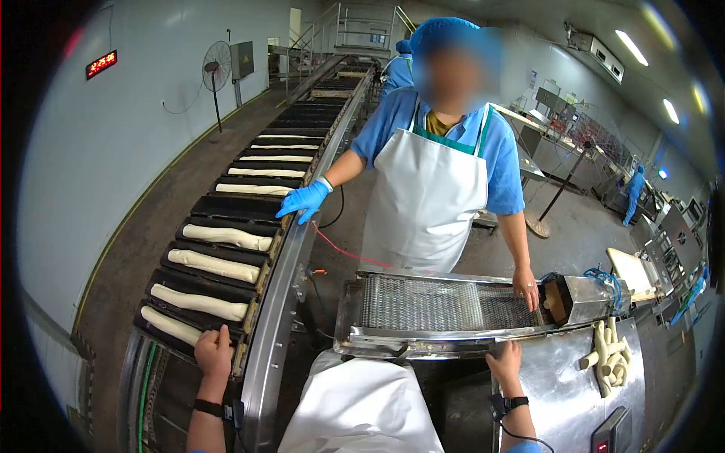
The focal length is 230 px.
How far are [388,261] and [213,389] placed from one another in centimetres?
71.7

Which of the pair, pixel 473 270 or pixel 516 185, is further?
pixel 473 270

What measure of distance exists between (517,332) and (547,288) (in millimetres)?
251

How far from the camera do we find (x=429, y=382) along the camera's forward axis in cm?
118.9

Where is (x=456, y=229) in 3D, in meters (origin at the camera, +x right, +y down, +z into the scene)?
(0.267, -0.020, 0.697)

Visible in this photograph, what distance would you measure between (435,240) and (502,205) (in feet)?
0.795

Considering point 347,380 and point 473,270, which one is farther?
point 473,270

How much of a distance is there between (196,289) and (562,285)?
1.155 m

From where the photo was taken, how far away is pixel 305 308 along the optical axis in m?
1.091

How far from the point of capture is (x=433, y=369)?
4.094 feet

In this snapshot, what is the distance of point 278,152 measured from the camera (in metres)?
0.921

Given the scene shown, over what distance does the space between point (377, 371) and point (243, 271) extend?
0.471m

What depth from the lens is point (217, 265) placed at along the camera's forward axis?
0.540 m

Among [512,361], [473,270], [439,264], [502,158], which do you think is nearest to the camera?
[512,361]

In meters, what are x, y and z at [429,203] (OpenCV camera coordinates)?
(0.162, -0.092, 0.635)

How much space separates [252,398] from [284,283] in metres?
0.322

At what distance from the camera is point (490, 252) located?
170.9 centimetres

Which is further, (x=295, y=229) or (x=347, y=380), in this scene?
(x=295, y=229)

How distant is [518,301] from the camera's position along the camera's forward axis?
26.77 inches

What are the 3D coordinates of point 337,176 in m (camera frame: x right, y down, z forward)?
(-0.111, -0.193, 0.737)

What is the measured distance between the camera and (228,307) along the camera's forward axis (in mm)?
468

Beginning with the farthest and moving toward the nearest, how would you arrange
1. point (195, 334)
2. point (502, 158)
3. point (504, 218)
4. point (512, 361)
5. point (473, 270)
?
point (473, 270), point (504, 218), point (502, 158), point (512, 361), point (195, 334)

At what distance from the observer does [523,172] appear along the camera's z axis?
1.481 metres
